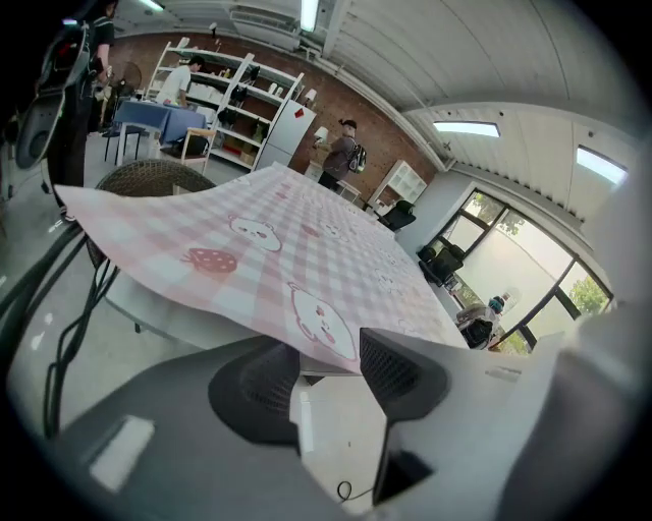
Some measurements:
Question: camera to the spot at pixel (292, 142) distance pls
Round it. Reply in plain English.
Answer: 223 centimetres.

Question: Would you say the spot at pixel (369, 134) or the spot at pixel (192, 181) is farther from the camera? Reply in plain English.
Answer: The farther one is the spot at pixel (369, 134).

Question: Given the spot at pixel (293, 140) and the spot at pixel (289, 165), return the one farther from the camera. Reply in plain English.
Answer: Probably the spot at pixel (289, 165).

Question: How far is the spot at pixel (265, 156) from me, looking through this camera? Round it. Reply in plain English.
Answer: I'd estimate 228 centimetres.

Question: Measure the spot at pixel (289, 165) to the spot at pixel (292, 142), straight line. Round it. Reply in plain English.
Answer: Just about 73 centimetres.

